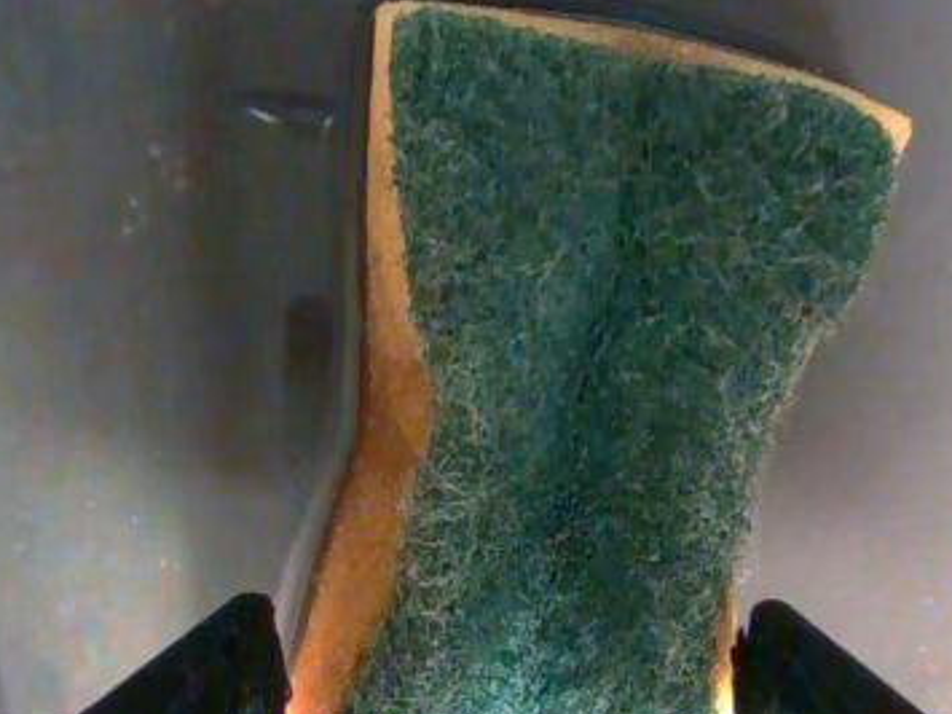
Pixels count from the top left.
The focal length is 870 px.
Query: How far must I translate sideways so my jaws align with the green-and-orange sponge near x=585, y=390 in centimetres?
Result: right 0.9
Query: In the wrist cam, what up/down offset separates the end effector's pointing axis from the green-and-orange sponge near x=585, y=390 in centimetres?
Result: up 2.8
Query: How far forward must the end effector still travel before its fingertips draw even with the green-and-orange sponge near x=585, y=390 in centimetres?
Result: 0.6
